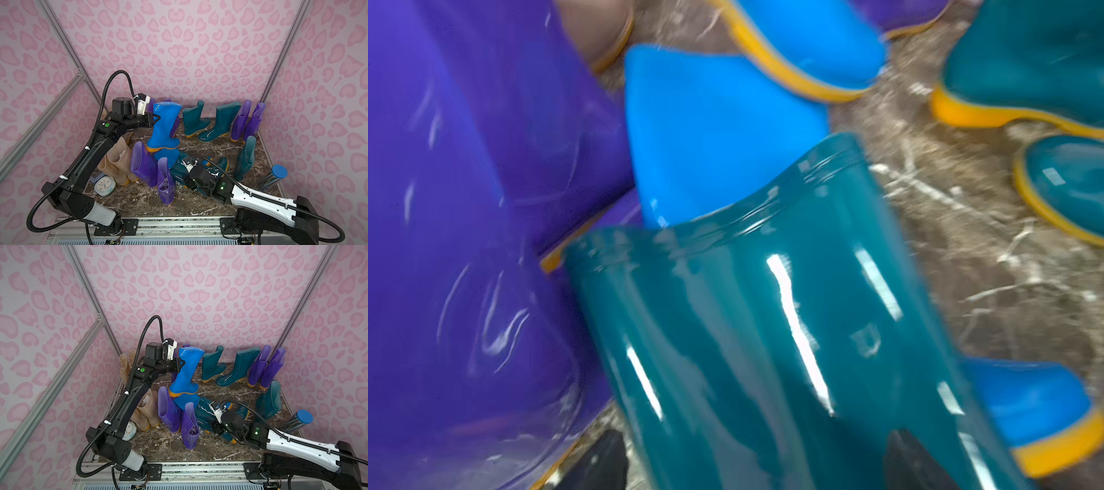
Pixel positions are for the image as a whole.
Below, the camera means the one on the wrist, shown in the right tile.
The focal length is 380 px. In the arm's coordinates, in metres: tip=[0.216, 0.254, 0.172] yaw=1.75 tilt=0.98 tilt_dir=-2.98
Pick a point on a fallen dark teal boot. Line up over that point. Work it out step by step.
Fallen dark teal boot: pixel (772, 363)
Going straight down, the gripper lands at: (748, 455)
Gap right in the picture ≈ 0.011 m
Gap up in the picture ≈ 0.036 m
Picture right, in the arm's axes = (cos(yaw), sin(yaw)) = (cos(1.75), sin(1.75)) = (-0.178, 0.984)
Picture up, in the arm's axes = (-sin(yaw), cos(yaw)) = (-0.984, -0.178)
Move = gap right × picture right + gap up × picture up = 0.011 × (-0.178, 0.984) + 0.036 × (-0.984, -0.178) = (-0.037, 0.004) m
Goal = tip + move = (0.216, 0.254) + (-0.037, 0.004) = (0.179, 0.258) m
Distance to move = √((-0.037)² + 0.004²) = 0.037 m
Lined up before the move (within 0.02 m)? 0.037 ≥ 0.02, so no
